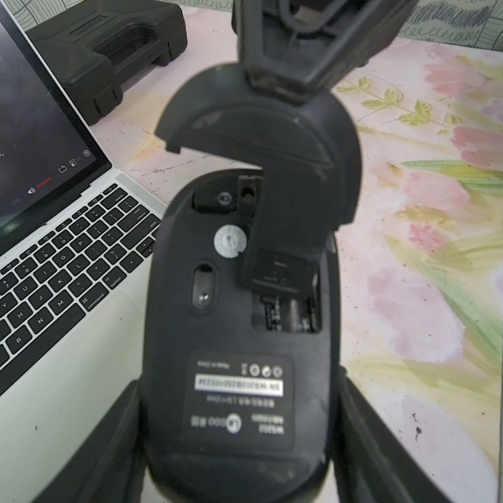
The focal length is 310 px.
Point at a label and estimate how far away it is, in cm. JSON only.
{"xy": [239, 387], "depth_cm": 7.9}
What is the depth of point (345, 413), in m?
0.075
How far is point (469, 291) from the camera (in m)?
0.251
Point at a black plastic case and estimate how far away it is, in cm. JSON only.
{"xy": [117, 33], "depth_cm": 43.9}
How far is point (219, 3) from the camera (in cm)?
68.4
